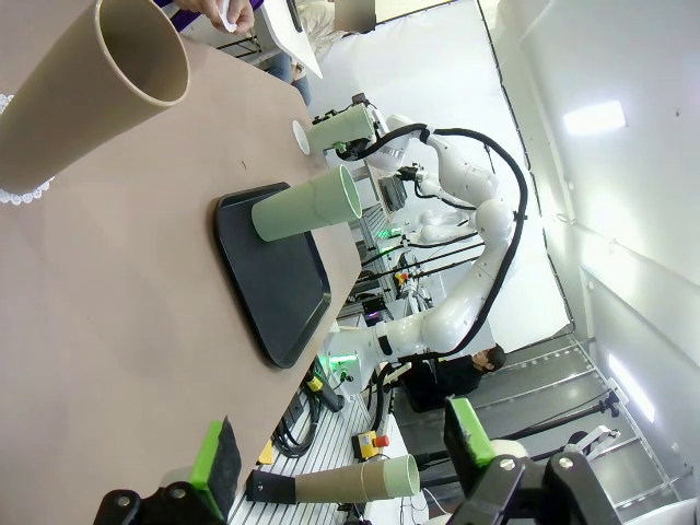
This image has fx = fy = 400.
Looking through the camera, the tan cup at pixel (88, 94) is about six inches away.
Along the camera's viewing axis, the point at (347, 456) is forty inches out.
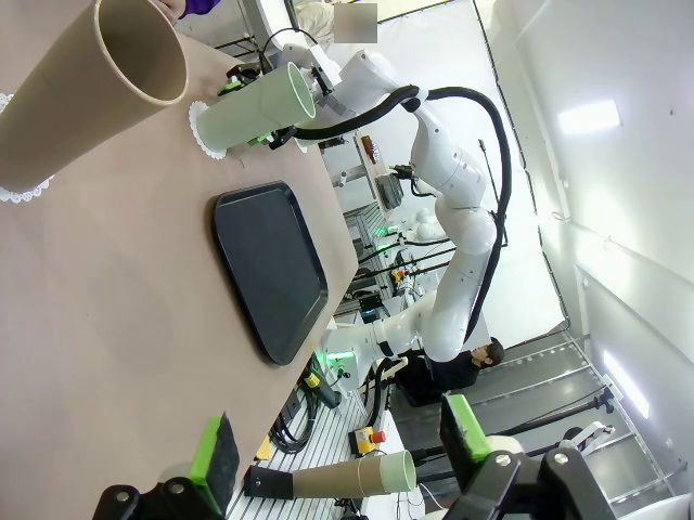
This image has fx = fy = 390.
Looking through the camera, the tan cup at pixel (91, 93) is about six inches away.
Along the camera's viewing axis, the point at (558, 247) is one hundred forty-five inches out.
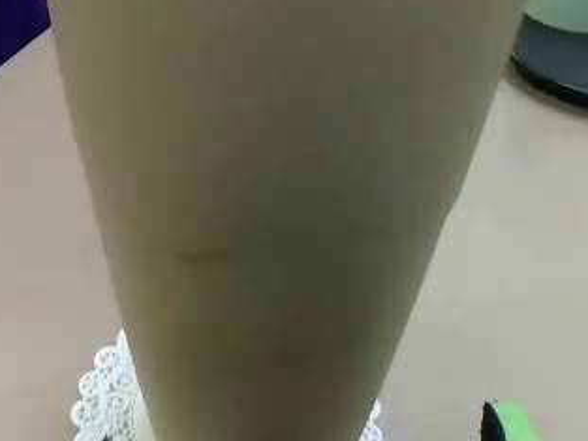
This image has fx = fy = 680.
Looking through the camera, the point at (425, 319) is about nine inches away.
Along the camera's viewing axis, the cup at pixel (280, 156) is four inches out.
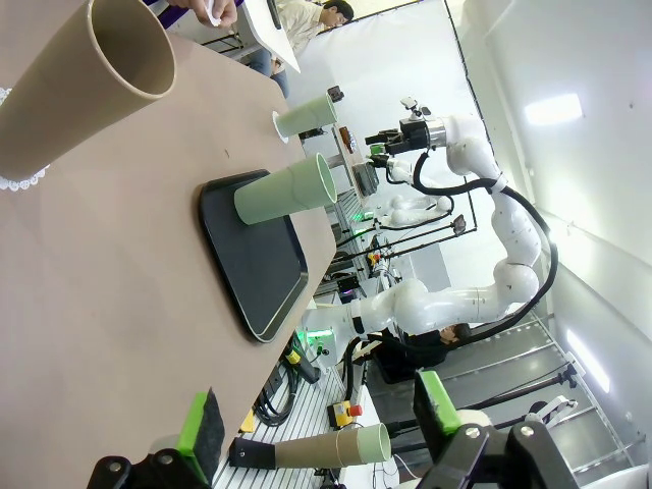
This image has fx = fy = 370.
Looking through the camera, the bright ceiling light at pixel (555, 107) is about one hundred one inches away.
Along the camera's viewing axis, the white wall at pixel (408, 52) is one hundred twenty inches out.
